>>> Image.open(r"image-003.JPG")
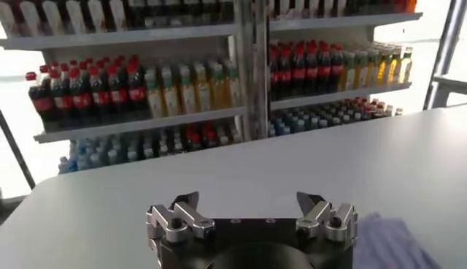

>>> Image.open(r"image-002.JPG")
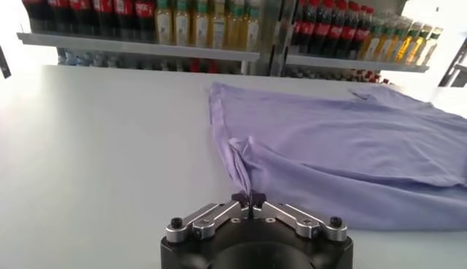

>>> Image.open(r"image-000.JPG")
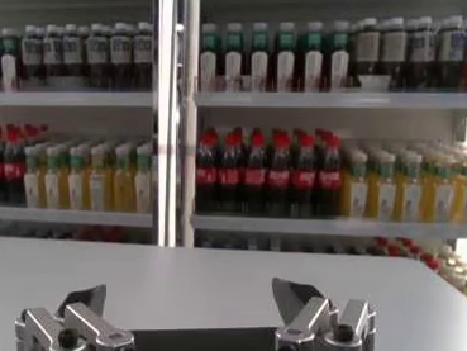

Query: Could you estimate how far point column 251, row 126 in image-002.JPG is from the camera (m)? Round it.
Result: The depth is 0.36 meters.
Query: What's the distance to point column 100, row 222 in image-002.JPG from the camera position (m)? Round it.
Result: 0.20 meters.
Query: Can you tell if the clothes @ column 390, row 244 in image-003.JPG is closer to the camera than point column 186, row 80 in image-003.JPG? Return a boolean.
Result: True
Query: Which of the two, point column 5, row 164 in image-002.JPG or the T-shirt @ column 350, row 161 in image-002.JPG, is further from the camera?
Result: That would be the T-shirt @ column 350, row 161 in image-002.JPG.
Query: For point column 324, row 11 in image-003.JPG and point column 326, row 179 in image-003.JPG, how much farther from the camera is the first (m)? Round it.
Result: Point column 324, row 11 in image-003.JPG sits 0.65 meters further back.
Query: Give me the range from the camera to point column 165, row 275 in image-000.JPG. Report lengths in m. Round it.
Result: The depth is 0.60 meters.
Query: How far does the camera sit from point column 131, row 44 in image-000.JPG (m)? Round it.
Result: 1.24 meters.
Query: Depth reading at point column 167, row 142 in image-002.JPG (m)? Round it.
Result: Maybe 0.30 meters.
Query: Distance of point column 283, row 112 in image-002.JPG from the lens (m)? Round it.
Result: The camera is 0.41 meters from point column 283, row 112 in image-002.JPG.
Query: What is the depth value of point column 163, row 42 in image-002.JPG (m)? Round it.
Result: Around 0.95 meters.
